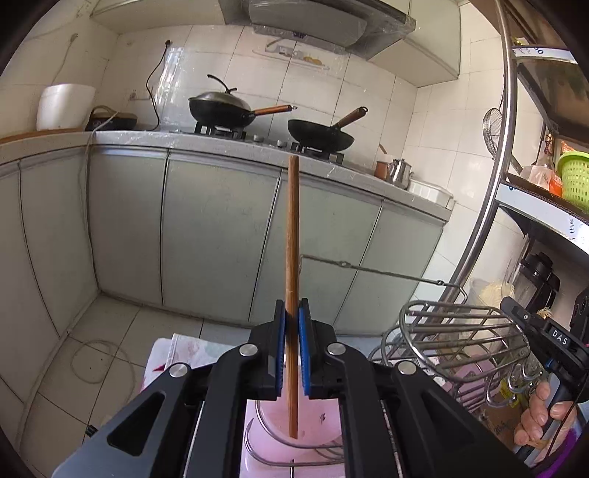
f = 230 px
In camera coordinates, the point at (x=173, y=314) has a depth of 918 millimetres.
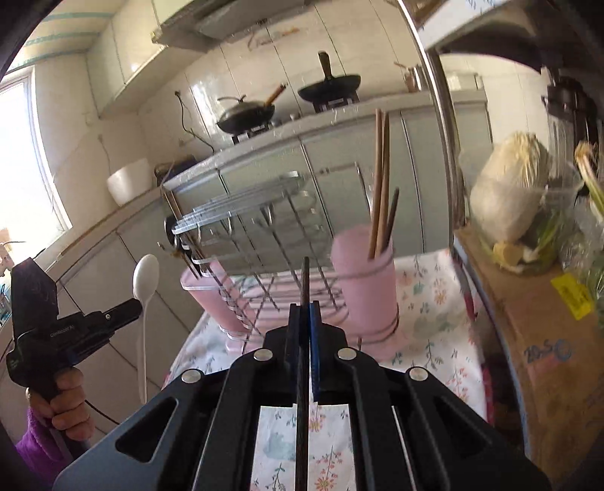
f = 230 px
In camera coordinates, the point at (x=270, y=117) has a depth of 1053 millimetres.
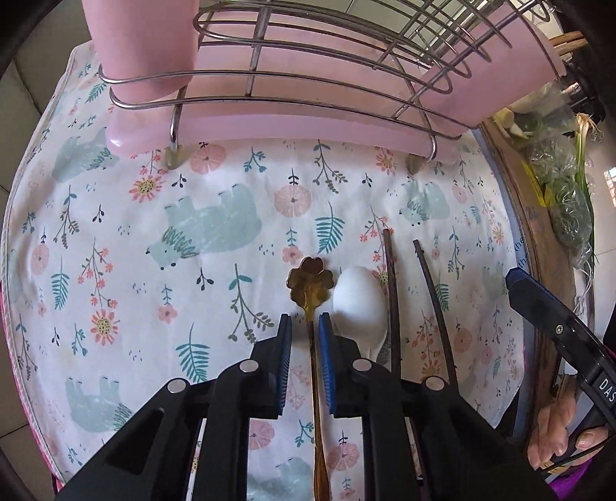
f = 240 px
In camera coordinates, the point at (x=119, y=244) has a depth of 104 millimetres.
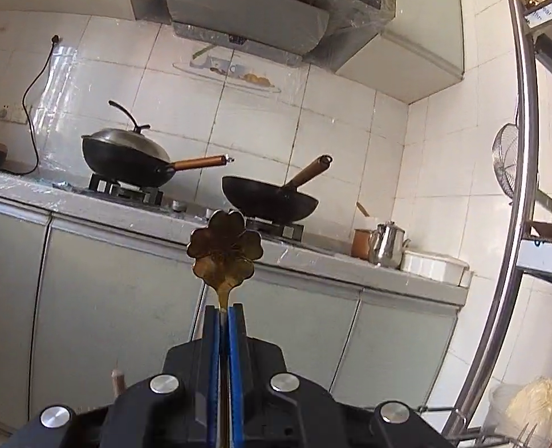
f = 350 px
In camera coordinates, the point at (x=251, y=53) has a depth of 1351 millimetres.
